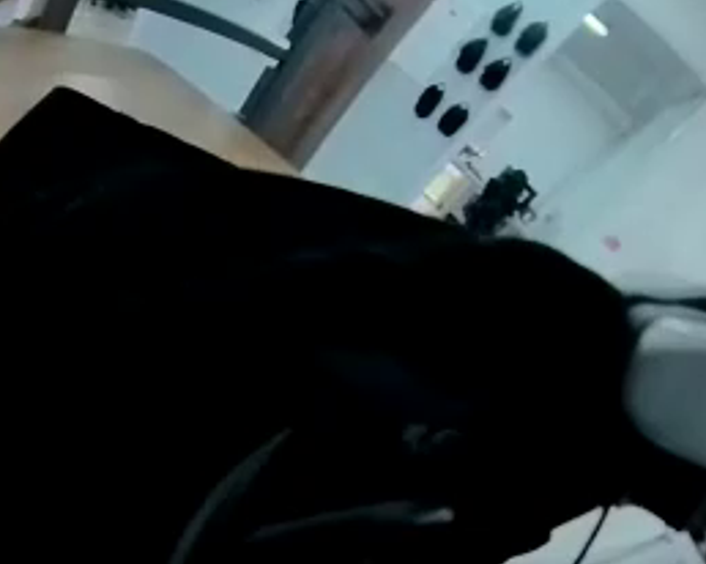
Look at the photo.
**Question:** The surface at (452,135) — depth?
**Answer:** Roughly 304.5 cm from the viewpoint.

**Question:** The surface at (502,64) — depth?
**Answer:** Roughly 284.8 cm from the viewpoint.

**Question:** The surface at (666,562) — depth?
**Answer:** Roughly 99.2 cm from the viewpoint.

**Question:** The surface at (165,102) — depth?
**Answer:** Roughly 39.6 cm from the viewpoint.

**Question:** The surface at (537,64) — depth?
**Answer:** Roughly 277.4 cm from the viewpoint.

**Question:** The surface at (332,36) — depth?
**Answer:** Roughly 105.7 cm from the viewpoint.

